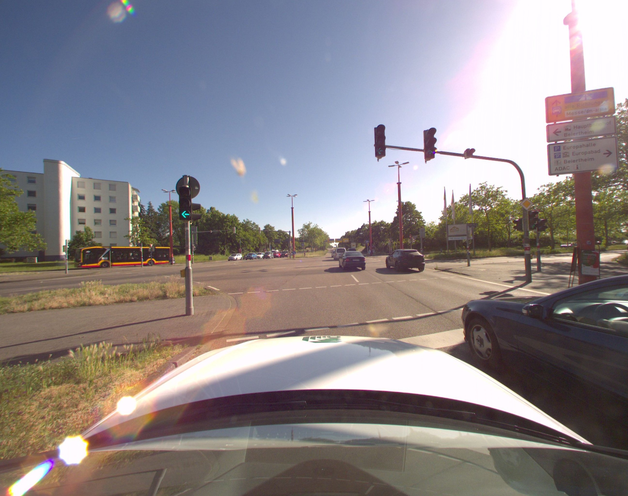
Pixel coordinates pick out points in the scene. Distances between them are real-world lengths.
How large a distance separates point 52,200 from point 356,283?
6728 cm

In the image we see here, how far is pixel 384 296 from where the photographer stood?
25.5 feet

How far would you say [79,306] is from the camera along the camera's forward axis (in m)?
7.49

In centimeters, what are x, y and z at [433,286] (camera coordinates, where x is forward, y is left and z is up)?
(957, -468, -160)

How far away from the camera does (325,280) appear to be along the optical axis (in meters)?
12.1

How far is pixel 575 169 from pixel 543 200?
43.5 metres

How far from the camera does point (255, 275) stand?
15.3m

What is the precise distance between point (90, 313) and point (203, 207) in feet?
267

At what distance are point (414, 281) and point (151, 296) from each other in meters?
10.7

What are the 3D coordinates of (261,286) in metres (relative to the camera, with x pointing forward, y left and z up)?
(10.38, 2.50, -1.74)

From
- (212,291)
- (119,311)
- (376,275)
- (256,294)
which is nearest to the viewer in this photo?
(119,311)

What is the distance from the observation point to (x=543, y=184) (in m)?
39.9

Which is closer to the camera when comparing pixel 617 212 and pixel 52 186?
pixel 617 212

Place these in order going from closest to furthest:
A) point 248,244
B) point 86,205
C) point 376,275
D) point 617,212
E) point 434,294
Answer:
point 434,294, point 376,275, point 617,212, point 86,205, point 248,244

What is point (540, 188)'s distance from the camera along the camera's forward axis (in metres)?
40.4

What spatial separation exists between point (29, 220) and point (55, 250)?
1736cm

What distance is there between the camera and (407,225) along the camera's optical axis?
6545cm

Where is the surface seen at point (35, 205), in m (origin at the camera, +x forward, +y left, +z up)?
(49.19, 59.20, 8.46)

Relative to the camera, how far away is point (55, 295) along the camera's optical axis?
848 cm

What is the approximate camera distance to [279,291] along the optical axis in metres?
9.07

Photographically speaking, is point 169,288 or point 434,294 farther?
point 169,288

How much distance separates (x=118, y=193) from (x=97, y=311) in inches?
2592

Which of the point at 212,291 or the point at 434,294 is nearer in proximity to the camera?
the point at 434,294
